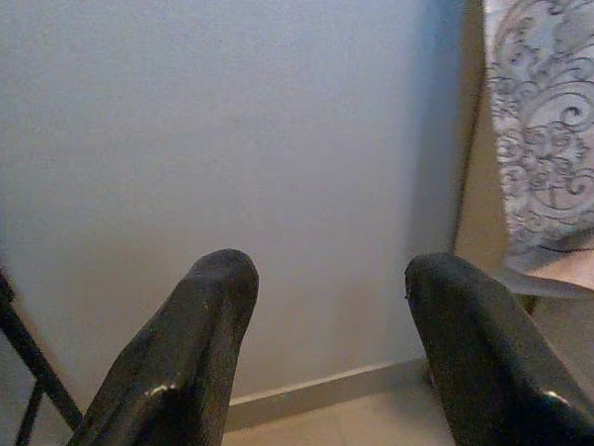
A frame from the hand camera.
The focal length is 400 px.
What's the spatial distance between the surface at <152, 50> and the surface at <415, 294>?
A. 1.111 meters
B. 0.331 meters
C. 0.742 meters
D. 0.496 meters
D
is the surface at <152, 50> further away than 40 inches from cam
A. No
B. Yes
A
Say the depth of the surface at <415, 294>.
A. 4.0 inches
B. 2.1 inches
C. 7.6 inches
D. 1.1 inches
A
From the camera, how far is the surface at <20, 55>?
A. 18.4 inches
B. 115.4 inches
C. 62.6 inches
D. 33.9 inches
A
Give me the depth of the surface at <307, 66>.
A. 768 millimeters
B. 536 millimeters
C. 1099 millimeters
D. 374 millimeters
B
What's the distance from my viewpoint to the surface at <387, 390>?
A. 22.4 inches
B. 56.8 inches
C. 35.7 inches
C
